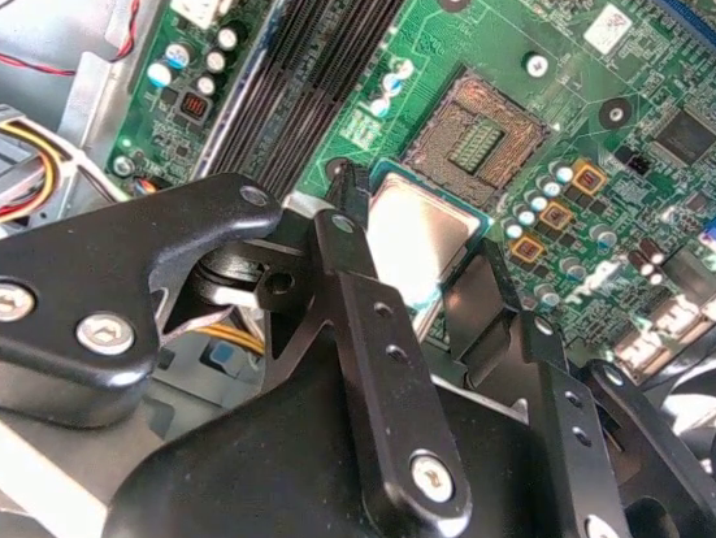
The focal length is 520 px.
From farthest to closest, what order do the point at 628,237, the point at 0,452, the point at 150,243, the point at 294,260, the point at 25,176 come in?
the point at 628,237, the point at 25,176, the point at 294,260, the point at 150,243, the point at 0,452

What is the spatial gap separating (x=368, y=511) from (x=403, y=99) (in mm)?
156

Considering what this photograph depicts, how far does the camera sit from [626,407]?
4.45 inches

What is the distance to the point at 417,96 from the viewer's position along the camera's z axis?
187 mm

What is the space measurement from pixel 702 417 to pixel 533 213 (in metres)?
0.095

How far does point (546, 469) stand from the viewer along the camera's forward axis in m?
0.081

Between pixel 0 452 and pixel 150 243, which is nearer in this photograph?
pixel 0 452

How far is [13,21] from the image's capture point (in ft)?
0.624

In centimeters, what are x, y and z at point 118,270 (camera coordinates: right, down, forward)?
(-3.5, 0.0, 7.6)

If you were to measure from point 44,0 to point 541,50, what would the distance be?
0.588ft

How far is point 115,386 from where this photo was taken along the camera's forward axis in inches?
2.47

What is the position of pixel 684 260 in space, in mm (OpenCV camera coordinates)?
(138, -4, 211)

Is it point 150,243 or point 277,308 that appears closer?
point 150,243

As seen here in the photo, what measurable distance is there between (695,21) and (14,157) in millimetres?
253

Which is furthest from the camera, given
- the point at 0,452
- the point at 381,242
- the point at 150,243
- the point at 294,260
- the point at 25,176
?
the point at 25,176

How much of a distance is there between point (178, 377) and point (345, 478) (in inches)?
9.17

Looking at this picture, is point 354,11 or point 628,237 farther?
point 628,237

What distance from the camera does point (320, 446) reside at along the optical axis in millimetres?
68

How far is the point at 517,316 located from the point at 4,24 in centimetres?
20.8

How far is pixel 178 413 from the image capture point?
274mm

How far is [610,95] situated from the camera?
7.22 inches

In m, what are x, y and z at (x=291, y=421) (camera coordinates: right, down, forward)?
(-0.009, 0.020, 0.070)

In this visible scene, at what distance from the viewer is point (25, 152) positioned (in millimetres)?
206
